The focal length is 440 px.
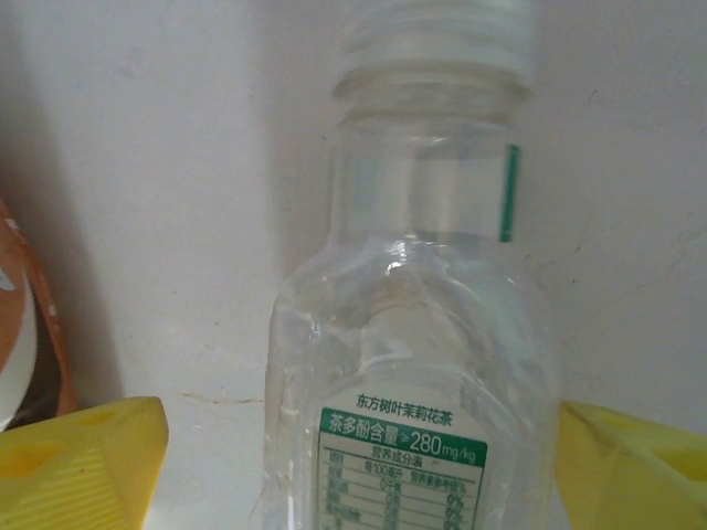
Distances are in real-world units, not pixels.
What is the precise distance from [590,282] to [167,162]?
131 millimetres

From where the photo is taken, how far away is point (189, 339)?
14.8cm

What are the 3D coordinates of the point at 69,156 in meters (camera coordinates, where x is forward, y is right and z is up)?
(0.147, -0.096, 0.037)

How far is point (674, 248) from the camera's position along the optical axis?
111mm

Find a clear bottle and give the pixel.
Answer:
[409, 364]

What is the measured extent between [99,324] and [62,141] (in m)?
0.064

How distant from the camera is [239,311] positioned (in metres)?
0.142

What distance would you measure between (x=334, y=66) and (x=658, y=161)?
89 millimetres

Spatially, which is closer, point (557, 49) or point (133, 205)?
point (557, 49)

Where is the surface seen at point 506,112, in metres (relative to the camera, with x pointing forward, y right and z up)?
(0.115, 0.041, 0.041)

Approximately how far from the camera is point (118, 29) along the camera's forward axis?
0.135 m

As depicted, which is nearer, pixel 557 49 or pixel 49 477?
pixel 49 477

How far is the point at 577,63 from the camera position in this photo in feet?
0.358

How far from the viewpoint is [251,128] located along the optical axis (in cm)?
13.1

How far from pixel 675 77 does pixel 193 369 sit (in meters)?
0.163

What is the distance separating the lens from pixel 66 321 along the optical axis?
0.159 metres

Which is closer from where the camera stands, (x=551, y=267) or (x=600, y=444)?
(x=600, y=444)

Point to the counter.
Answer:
[166, 221]

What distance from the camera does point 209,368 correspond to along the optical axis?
14.8 cm
